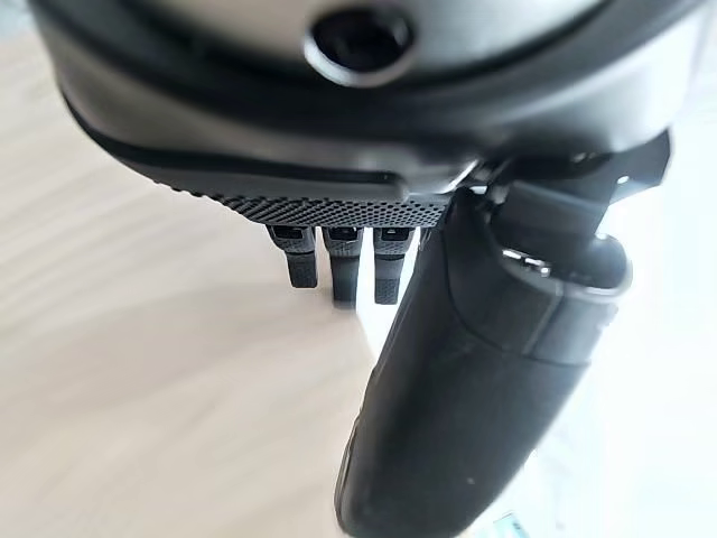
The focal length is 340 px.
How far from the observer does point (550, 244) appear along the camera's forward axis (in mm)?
64

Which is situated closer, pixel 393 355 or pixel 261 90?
pixel 261 90

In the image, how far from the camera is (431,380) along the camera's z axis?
0.078 metres

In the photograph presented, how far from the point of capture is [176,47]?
4.8cm

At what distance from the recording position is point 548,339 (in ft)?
0.211

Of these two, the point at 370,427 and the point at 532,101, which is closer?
the point at 532,101

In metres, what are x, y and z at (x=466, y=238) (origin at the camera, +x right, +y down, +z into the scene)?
(0.019, -0.009, 0.069)

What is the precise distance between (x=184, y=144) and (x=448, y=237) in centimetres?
5.3

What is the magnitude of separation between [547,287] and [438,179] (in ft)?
0.095

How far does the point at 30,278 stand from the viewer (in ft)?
0.612

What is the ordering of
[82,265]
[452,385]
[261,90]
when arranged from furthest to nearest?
[82,265] > [452,385] > [261,90]

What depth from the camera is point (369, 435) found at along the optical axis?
0.092 metres

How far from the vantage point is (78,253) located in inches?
7.42

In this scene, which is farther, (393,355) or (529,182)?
(393,355)

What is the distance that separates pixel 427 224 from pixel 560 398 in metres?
0.049

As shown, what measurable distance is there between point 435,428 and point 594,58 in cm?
7.6

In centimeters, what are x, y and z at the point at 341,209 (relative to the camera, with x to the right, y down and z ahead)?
(-0.9, -1.9, 8.8)

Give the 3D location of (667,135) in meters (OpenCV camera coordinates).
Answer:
(0.059, -0.030, 0.068)

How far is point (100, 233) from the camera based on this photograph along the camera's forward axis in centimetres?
18.9

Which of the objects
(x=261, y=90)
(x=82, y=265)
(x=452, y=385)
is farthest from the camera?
(x=82, y=265)

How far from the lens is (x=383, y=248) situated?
14.7 cm

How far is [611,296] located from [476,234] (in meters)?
0.026

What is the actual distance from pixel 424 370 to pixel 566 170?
5.0 cm
